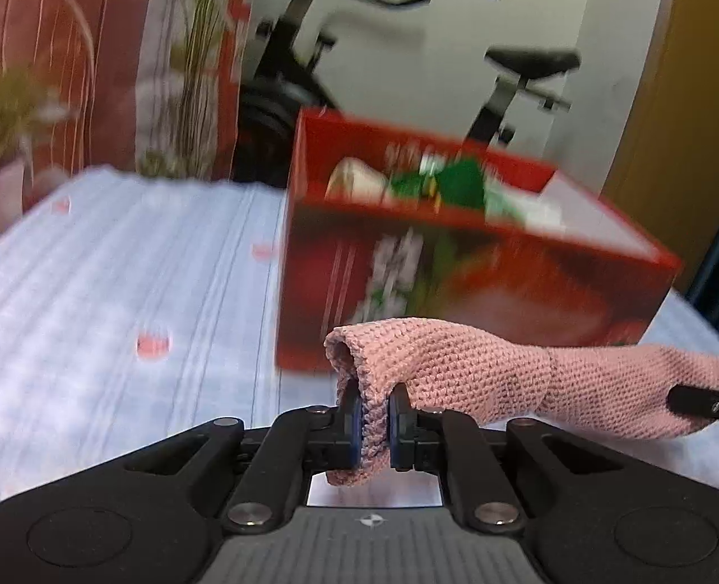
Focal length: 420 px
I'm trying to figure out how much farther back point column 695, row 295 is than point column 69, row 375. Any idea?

about 46.6 cm

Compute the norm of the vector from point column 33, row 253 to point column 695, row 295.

about 108.0 cm

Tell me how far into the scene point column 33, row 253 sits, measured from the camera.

about 29.6 cm

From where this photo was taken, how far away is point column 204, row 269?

about 33.4 cm

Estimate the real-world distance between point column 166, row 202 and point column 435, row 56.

about 97.1 cm

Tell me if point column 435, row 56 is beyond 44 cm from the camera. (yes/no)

yes

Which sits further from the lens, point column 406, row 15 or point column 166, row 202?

point column 406, row 15

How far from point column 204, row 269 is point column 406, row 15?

about 105.2 cm

